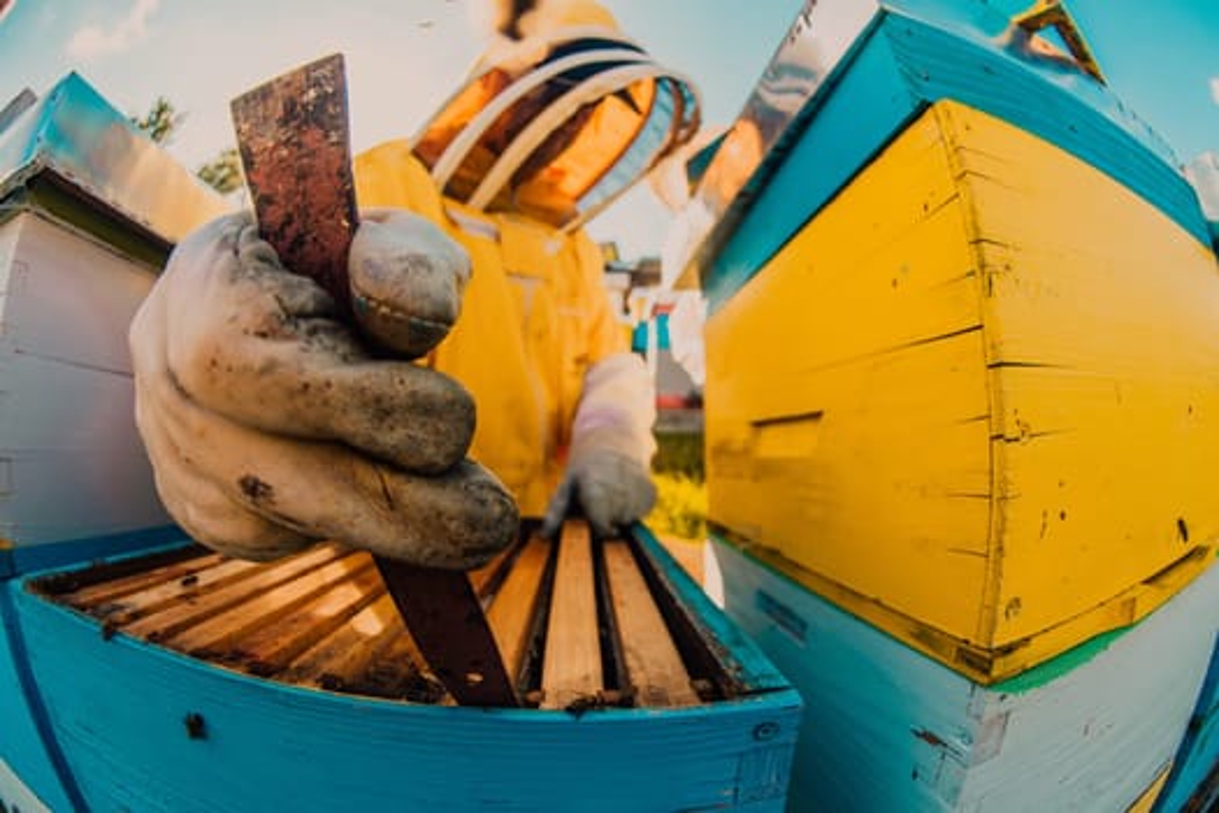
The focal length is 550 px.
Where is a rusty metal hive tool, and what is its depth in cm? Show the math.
Position in the image: (316, 249)
Edge pixels: (275, 82), (474, 704)
Apparent span = sqrt((474 - 275)**2 + (704 - 82)**2) = 653 px
Real span ~ 22.6 cm
Depth = focal length * real span / apparent span = 550 * 22.6 / 653 = 19.0 cm
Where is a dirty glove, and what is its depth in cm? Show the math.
Position in the image: (314, 403)
Edge pixels: (156, 286), (505, 542)
Apparent span = sqrt((505 - 156)**2 + (542 - 286)**2) = 433 px
Real span ~ 15.5 cm
Depth = focal length * real span / apparent span = 550 * 15.5 / 433 = 19.7 cm
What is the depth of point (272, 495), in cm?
20.3
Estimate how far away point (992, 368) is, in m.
0.21
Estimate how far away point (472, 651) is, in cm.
20.2
